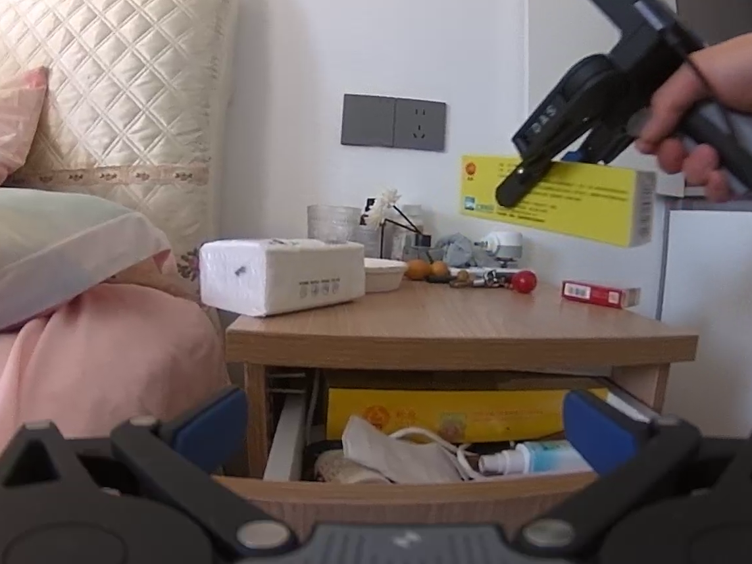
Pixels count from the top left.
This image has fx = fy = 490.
Q: Cropping steadily from the left border, which object starts losing pixels first: the white tissue pack or the red ball?
A: the white tissue pack
Q: A robot computes the horizontal offset from the red ball to the white tissue pack in image pixels, with x increasing rightward. Is that offset negative or positive?
A: negative
Q: Were both items moved onto the same ray from the camera without changing their distances, which would be the occluded one, the white tissue pack or the red ball?
A: the red ball
Q: Would pulling the yellow box at pixel (x=584, y=200) to the right bring it closer to the centre of the photo?
A: no
